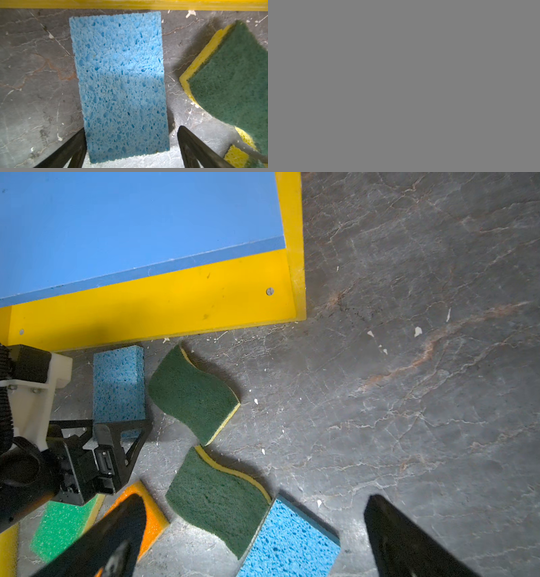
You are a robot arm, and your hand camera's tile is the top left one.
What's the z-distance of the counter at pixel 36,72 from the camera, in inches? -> 3.5
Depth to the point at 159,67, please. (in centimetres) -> 8.3
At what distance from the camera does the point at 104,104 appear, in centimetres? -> 8.2
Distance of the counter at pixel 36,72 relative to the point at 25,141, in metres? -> 0.065
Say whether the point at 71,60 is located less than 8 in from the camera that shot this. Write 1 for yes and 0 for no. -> 1
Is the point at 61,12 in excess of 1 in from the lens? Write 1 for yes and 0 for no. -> 1
